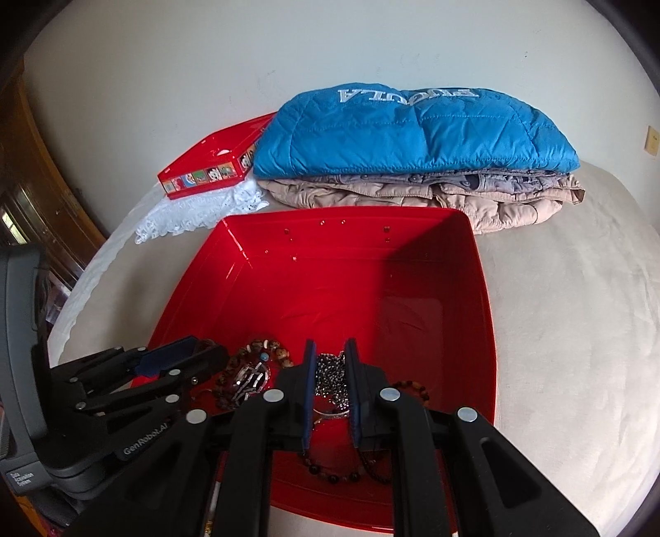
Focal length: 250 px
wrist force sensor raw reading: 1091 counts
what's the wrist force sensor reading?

The wrist force sensor reads 1091 counts.

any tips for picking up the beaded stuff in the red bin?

lift slowly, avoid snagging or snapping strands

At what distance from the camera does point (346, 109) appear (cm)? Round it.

30

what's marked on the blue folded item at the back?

It has white lettering that appears upside down.

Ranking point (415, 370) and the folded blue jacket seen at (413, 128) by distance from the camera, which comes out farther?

folded blue jacket seen at (413, 128)

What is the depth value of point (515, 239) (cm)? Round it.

24

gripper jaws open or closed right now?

slightly open, nearly closed

